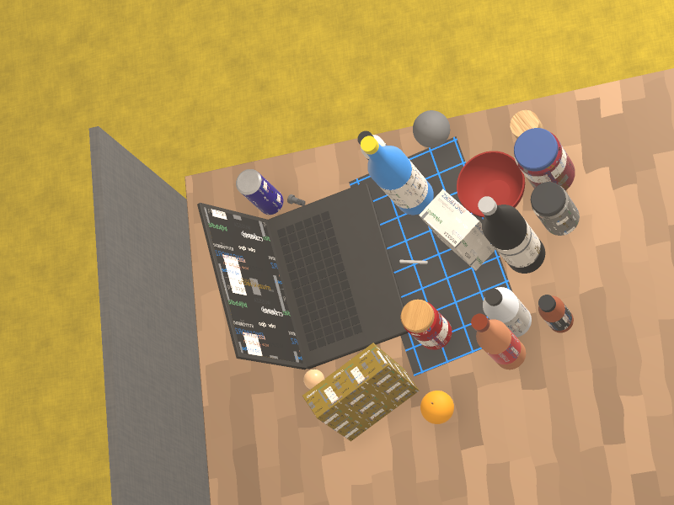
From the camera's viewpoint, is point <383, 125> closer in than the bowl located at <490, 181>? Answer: No.
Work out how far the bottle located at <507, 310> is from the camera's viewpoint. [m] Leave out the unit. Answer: 3.67
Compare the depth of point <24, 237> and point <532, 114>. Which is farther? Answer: point <24, 237>
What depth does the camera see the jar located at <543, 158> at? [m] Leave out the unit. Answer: 3.72
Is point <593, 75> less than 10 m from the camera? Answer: Yes.
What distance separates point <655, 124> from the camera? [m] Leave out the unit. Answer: 3.83
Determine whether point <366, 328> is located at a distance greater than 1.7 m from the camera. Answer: Yes.
